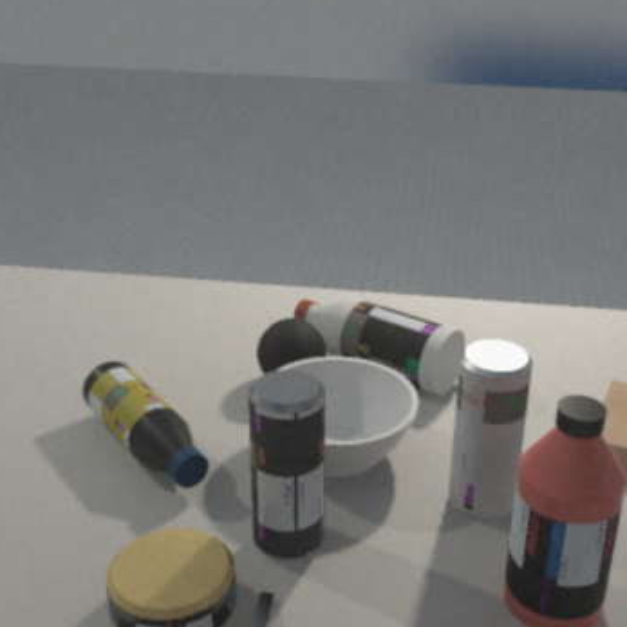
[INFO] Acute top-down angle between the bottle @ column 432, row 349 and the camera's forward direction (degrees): 54
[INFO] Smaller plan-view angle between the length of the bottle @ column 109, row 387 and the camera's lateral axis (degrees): 55
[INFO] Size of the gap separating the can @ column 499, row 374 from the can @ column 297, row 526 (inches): 4.2
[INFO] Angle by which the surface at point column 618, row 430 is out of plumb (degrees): 90
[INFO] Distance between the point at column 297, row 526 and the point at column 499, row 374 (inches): 7.1
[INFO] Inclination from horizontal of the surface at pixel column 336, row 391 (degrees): 59
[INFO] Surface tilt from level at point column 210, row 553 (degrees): 0
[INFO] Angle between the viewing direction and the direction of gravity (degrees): 63
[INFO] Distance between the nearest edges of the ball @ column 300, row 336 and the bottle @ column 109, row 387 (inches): 4.1
